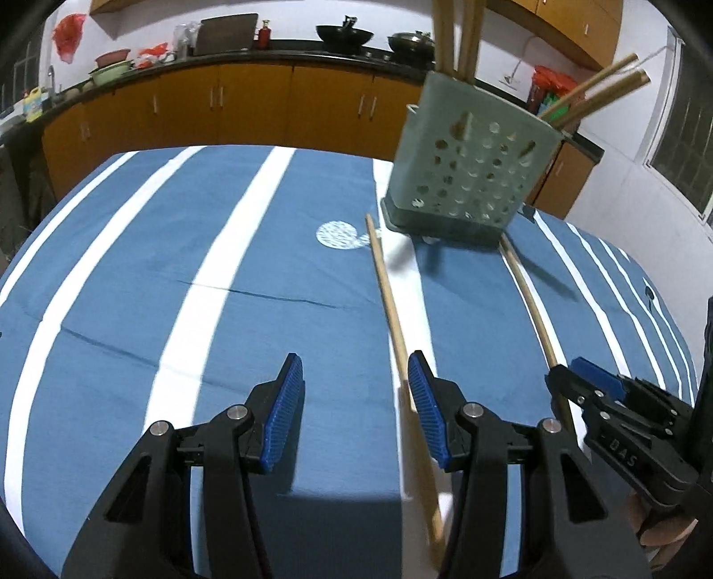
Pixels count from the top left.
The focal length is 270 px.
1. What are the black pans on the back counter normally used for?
Cooking food
2. How far away from the viewer does the green perforated utensil holder near column 468, row 174 sit?
It's 20.1 centimetres away.
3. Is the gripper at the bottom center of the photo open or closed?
The gripper is open.
4. Taking depth into account, what's the distance between point column 501, row 382 and the green perforated utensil holder near column 468, row 174?
Approximately 16.3 centimetres.
5. How much is the distance from point column 186, row 114 to point column 407, row 470?
approx 165.2 centimetres
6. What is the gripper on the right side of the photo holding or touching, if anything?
A thin wooden stick
